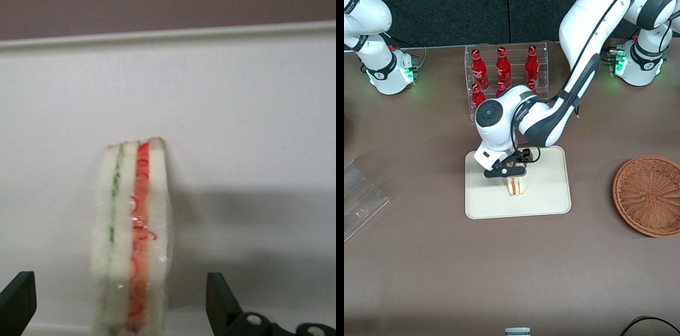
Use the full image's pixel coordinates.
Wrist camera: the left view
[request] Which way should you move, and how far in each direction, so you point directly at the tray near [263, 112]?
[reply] Right 105mm / up 96mm
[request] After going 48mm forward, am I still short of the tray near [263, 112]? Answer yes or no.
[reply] Yes
